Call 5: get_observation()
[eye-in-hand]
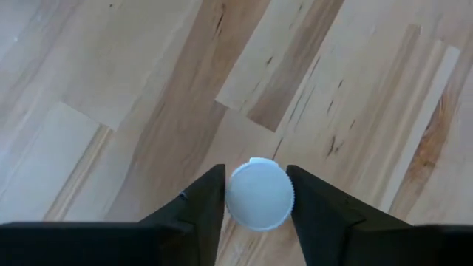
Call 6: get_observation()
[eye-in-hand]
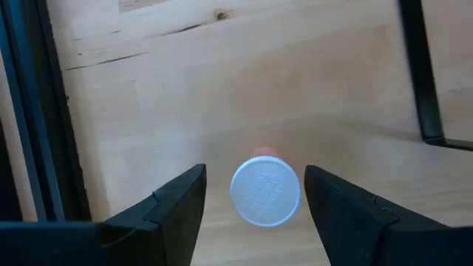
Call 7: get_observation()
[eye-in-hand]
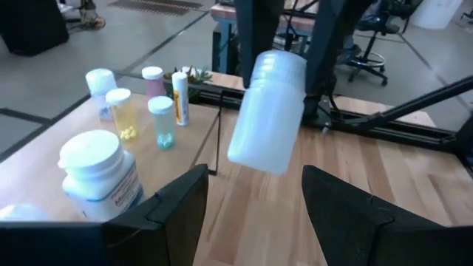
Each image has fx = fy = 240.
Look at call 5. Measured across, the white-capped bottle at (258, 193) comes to 27 millimeters.
